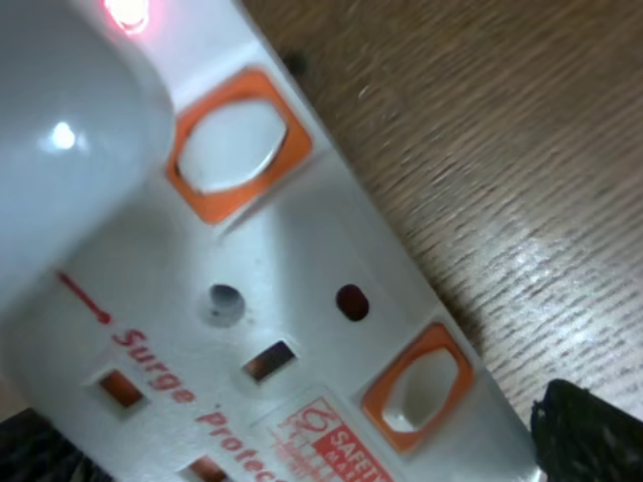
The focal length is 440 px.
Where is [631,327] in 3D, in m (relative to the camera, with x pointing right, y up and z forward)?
(0.080, -0.022, 0.109)

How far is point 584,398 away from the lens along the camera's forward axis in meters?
0.080

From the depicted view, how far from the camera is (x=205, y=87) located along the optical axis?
2.44 inches

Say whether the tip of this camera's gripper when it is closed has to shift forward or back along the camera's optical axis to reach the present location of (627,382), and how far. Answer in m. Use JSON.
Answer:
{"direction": "forward", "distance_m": 0.019}

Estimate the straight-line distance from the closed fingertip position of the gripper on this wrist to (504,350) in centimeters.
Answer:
4.6

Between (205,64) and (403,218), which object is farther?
(403,218)

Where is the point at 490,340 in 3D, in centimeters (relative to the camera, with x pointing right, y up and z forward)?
(4.2, -2.5, 10.6)

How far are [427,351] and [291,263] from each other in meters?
0.031

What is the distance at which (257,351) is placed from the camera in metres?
0.072

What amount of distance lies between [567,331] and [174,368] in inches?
3.68

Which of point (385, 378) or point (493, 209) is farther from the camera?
point (493, 209)

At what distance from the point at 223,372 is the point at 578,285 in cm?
8.6

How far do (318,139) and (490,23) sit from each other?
0.155 feet

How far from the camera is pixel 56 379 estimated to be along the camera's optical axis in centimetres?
7.0

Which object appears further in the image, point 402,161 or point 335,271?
point 402,161

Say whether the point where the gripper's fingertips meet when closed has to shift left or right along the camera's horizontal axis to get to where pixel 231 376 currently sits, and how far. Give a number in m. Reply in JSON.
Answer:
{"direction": "left", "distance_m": 0.017}

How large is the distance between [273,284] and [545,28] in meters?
0.076

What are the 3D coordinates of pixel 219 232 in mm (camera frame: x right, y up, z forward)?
(-15, 1, 66)

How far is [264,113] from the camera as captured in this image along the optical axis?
65mm

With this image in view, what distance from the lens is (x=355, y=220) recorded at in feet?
0.231

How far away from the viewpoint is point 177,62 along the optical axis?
2.39 inches

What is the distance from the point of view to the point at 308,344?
0.072 metres

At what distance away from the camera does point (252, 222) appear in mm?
67

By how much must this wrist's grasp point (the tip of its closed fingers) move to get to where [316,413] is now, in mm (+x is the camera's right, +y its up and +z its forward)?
(-3, 5, -19)
